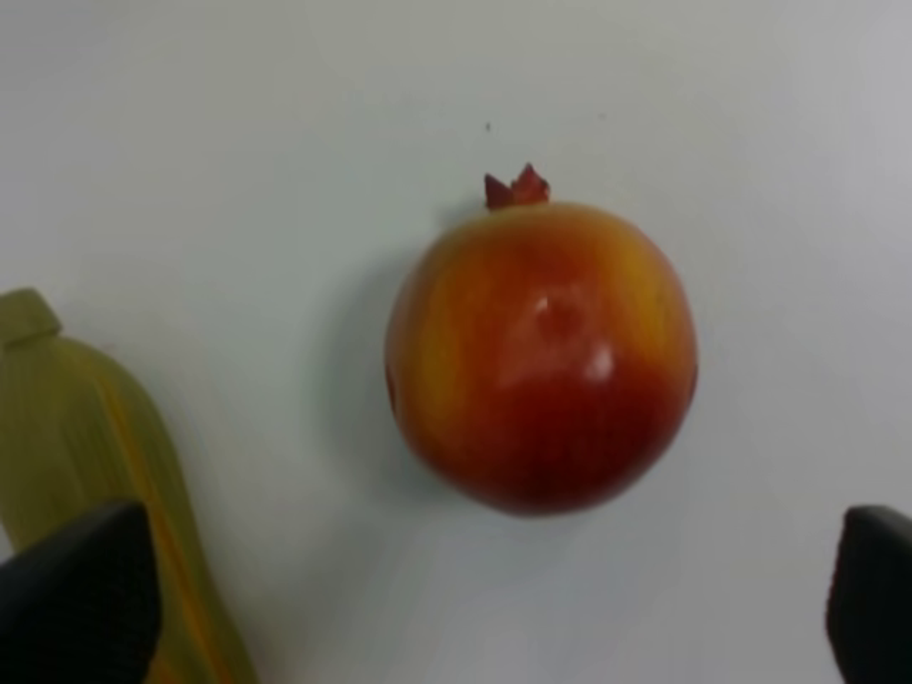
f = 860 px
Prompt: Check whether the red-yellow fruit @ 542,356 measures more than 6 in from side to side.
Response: No

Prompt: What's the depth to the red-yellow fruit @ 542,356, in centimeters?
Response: 18.0 cm

